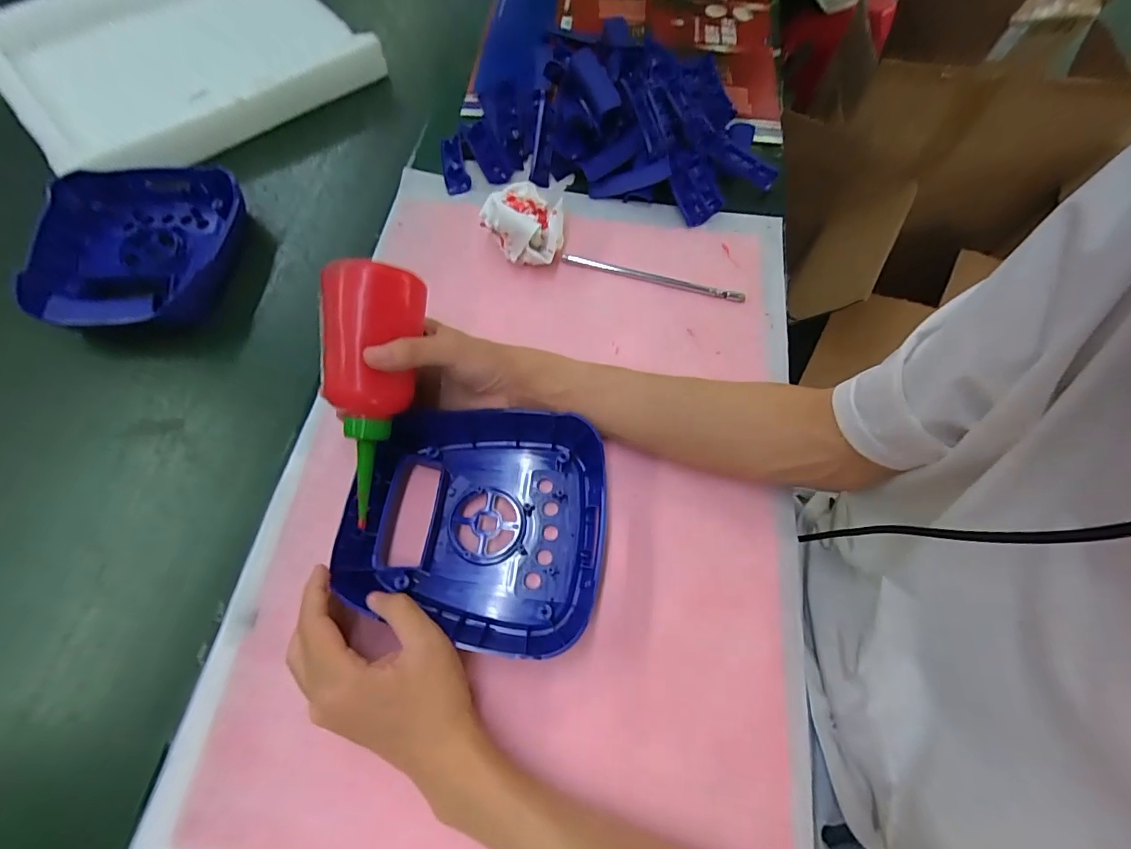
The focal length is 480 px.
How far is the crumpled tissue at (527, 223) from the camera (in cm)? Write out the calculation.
Edges: (479, 216), (565, 216)
Physical size ~ 8.1 cm
Size in pixels = 565 - 479 = 86 px
Distance from the camera = focal length * physical size / size in pixels = 480 * 8.1 / 86 = 45.2 cm
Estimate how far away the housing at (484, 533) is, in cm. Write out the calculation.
Edges: (335, 538), (606, 536)
Physical size ~ 19.5 cm
Size in pixels = sqrt((606 - 335)**2 + (538 - 536)**2) = 271 px
Distance from the camera = focal length * physical size / size in pixels = 480 * 19.5 / 271 = 34.5 cm
